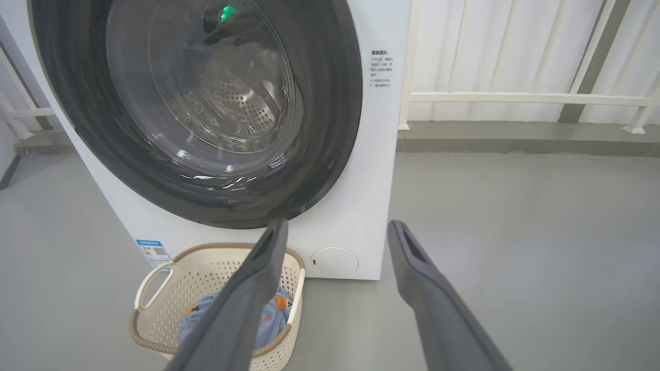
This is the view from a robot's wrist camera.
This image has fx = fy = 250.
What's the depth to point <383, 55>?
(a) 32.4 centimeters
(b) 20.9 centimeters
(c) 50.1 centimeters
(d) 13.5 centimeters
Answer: a
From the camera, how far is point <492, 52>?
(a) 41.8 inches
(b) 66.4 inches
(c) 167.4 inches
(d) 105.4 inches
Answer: a
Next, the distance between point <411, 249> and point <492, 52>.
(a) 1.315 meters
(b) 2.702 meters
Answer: a
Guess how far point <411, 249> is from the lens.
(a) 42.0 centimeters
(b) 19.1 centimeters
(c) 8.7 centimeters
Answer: c
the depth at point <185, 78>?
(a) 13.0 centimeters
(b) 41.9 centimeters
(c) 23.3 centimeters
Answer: b
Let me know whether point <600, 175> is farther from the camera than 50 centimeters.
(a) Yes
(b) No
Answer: a
